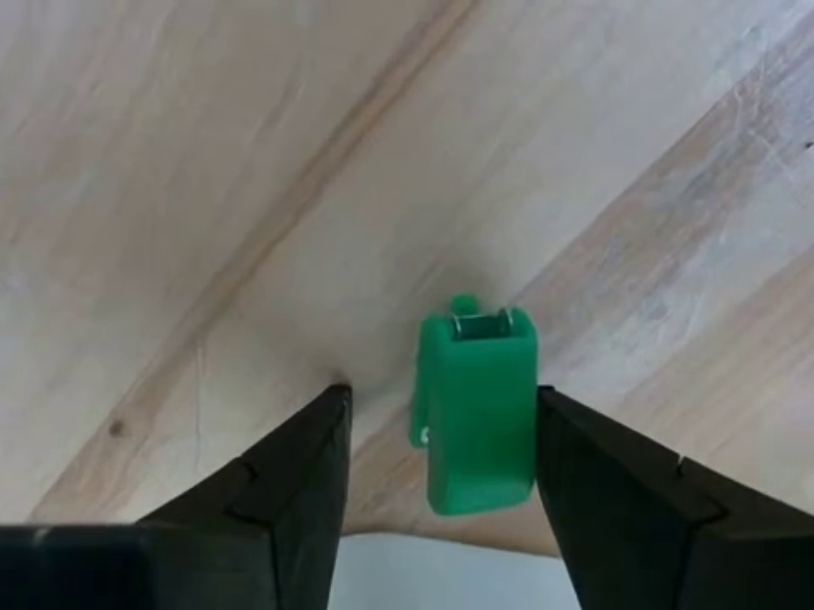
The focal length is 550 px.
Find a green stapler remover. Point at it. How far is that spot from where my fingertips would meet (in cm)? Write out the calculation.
Where the fingertips would meet: at (435, 406), depth ≈ 11.0 cm
Green stapler remover: at (477, 407), depth ≈ 9.1 cm
Forward = object depth − fingertip depth = 9.1 − 11.0 = -1.9 cm
Right of the fingertips ≈ 0.5 cm
Down from the fingertips ≈ -0.3 cm
Distance = √(forward² + right² + down²) = √((-1.9)² + 0.5² + (-0.3)²) = 2.0 cm
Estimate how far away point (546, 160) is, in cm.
8.8
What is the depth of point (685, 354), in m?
0.125
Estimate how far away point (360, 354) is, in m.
0.105
